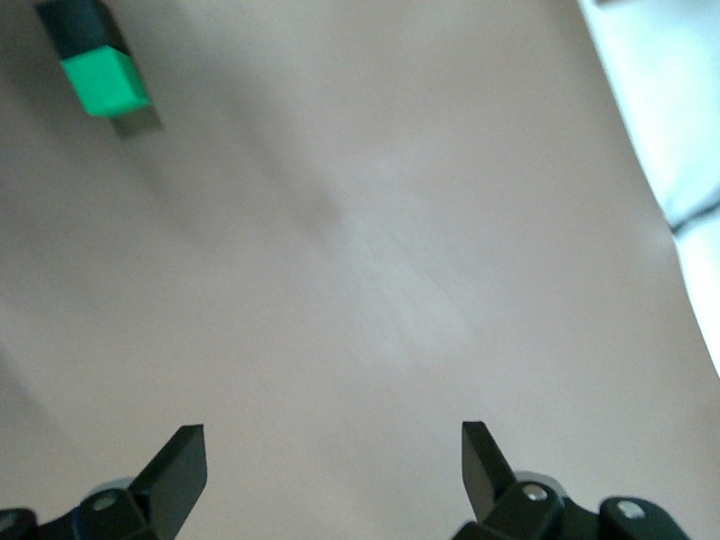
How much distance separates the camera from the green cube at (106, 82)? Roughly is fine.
0.29 m
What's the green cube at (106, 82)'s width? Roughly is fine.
0.04 m
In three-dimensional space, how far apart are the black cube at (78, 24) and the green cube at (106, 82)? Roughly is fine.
0.04 m
